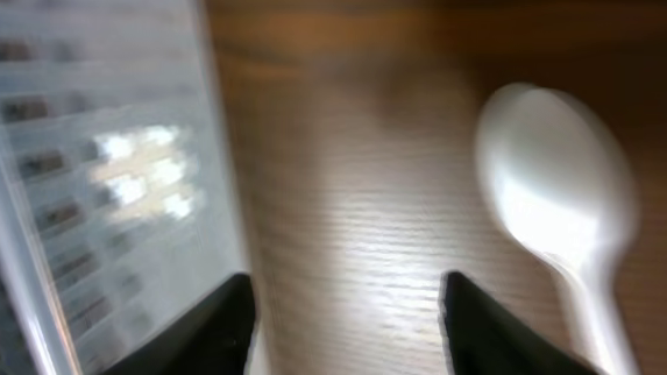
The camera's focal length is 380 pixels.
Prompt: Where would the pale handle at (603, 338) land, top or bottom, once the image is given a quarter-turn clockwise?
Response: bottom

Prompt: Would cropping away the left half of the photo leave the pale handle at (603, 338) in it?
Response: yes

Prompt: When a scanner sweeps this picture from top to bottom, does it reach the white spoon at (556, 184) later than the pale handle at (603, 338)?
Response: no

